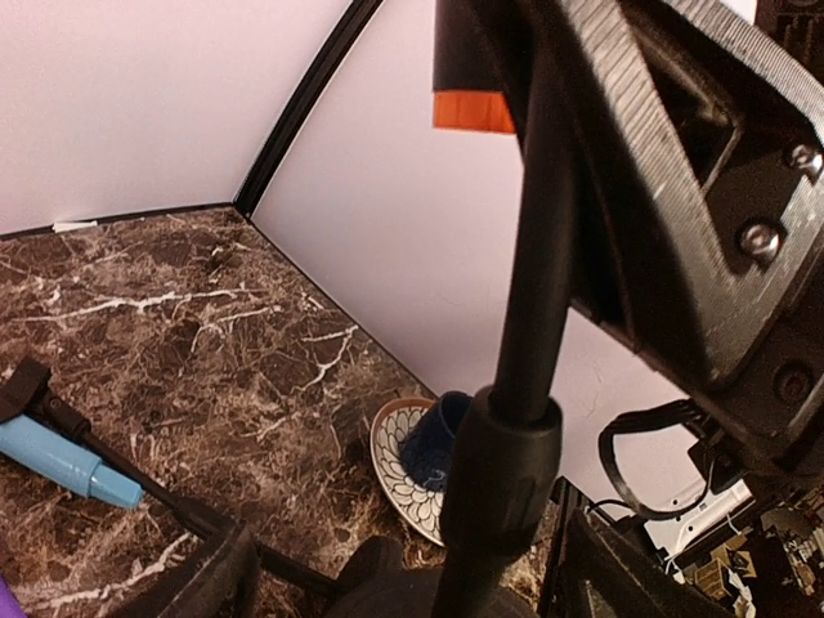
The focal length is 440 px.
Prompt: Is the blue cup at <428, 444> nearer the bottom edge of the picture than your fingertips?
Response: no

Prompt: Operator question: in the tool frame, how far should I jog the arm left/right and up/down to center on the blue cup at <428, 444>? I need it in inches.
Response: right 0.9, down 8.7

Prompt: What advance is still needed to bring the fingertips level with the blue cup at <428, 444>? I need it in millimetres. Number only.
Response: 290

